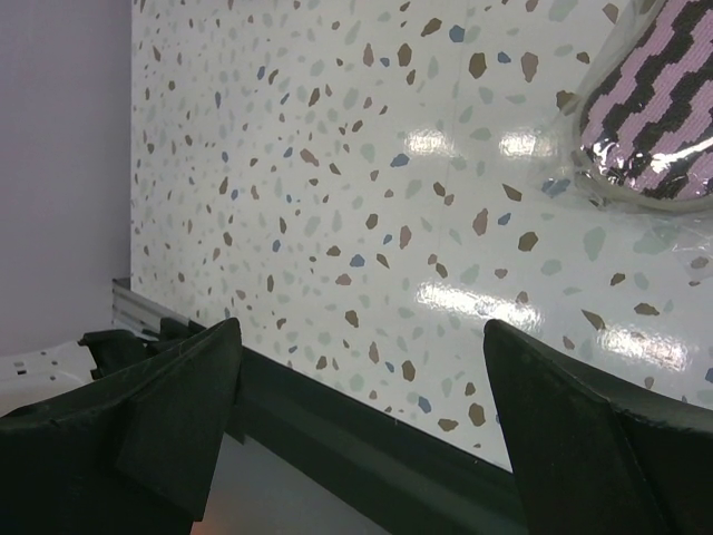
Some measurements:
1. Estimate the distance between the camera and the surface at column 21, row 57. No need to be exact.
0.62 m
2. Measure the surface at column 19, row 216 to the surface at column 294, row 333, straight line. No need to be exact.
0.50 m
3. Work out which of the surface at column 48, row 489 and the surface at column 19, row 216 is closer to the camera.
The surface at column 48, row 489
